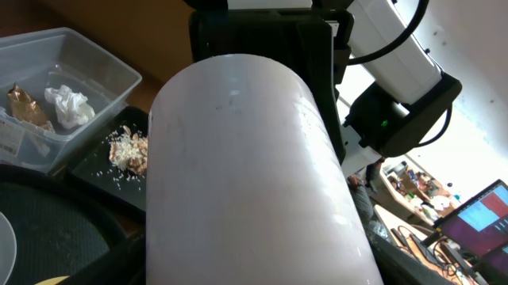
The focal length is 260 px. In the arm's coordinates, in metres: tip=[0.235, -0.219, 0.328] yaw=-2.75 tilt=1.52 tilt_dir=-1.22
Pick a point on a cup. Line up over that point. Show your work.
Cup: pixel (254, 174)
Where the gripper would land: (252, 234)
Error right in the picture ≈ -0.021 m
Error up in the picture ≈ -0.013 m, ignoring height (the point only appears above the landing spot because of the viewpoint)
Picture right, in the arm's axes = (cos(yaw), sin(yaw)) = (cos(-2.75), sin(-2.75)) = (-0.924, -0.382)
Picture up, in the arm's axes = (-sin(yaw), cos(yaw)) = (0.382, -0.924)
Move = error right · picture right + error up · picture up = -0.021 · (-0.924, -0.382) + (-0.013) · (0.382, -0.924) = (0.014, 0.020) m
Target = tip + move = (0.235, -0.219) + (0.014, 0.020) = (0.249, -0.199) m
Length of the move = √(0.014² + 0.020²) = 0.024 m
Lined up to begin with (within 0.02 m)? 0.024 ≥ 0.02, so no
